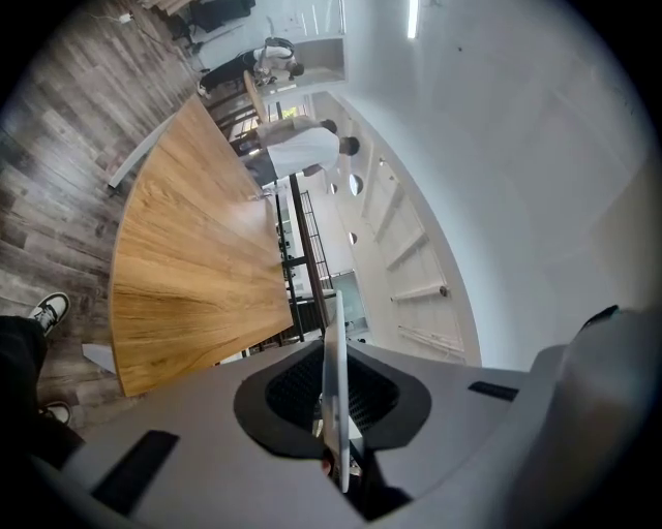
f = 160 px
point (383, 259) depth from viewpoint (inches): 221.1
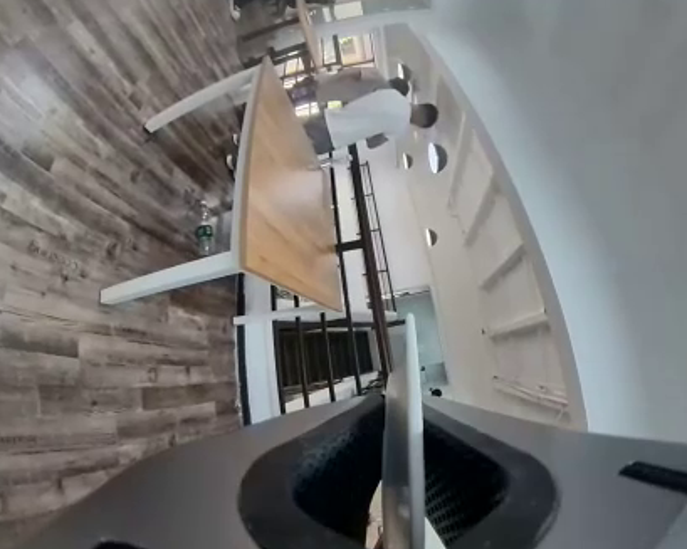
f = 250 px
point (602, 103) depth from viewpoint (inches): 51.7
